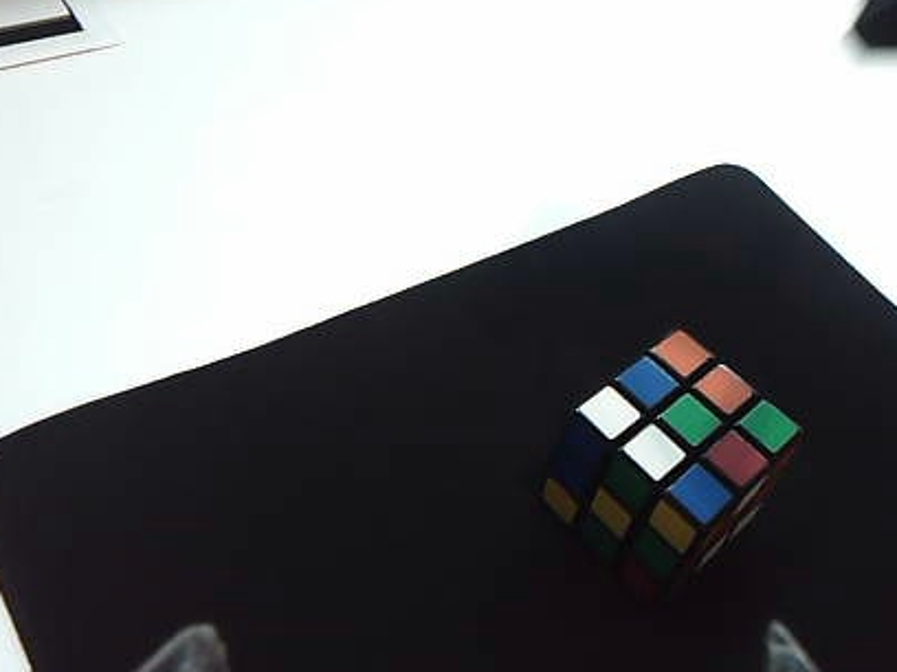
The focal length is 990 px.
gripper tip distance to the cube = 22.0 cm
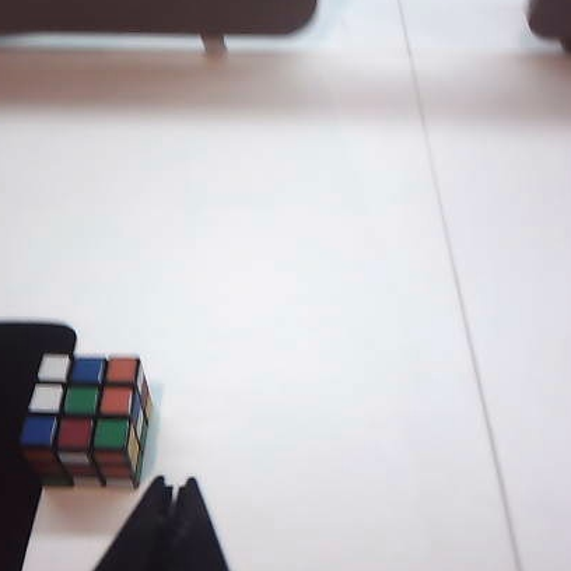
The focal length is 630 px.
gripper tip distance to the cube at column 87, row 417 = 25.6 cm
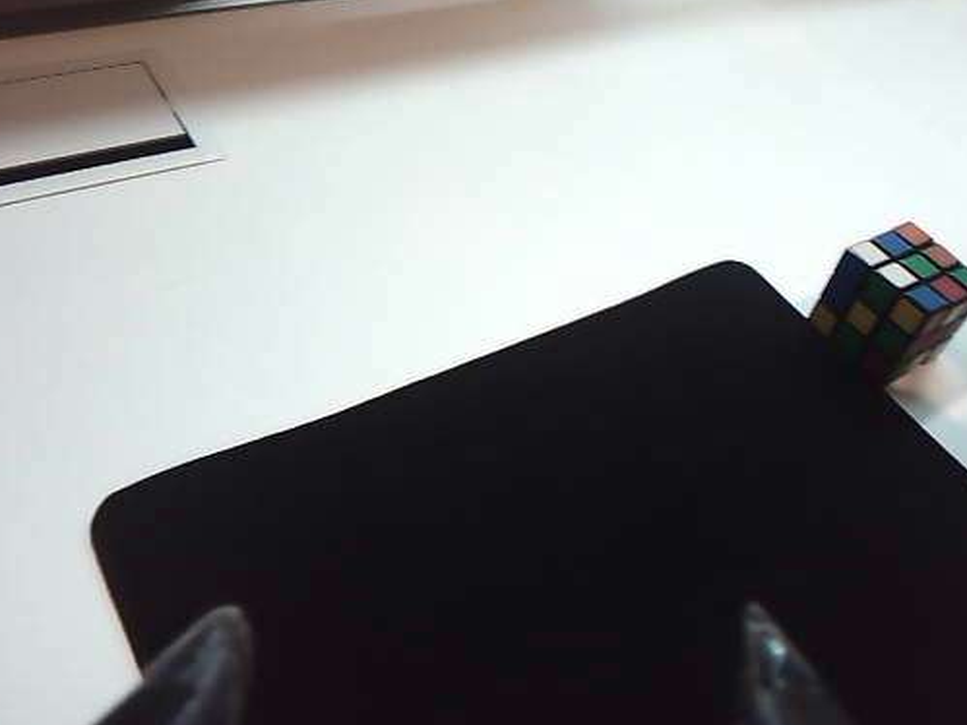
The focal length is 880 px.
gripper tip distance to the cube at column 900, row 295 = 39.6 cm
